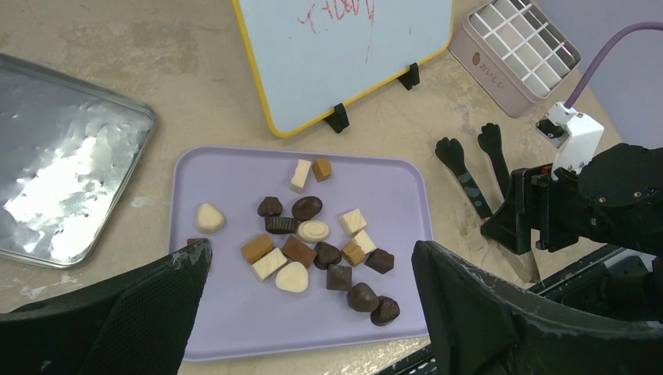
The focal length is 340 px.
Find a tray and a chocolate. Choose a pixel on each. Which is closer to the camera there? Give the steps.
Tray: pixel (256, 320), depth ≈ 34.1 cm
Chocolate: pixel (307, 207), depth ≈ 37.6 cm
Depths: 34.1 < 37.6
Answer: tray
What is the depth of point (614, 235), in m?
0.313
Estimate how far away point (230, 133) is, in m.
0.402
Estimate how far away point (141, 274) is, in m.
0.099
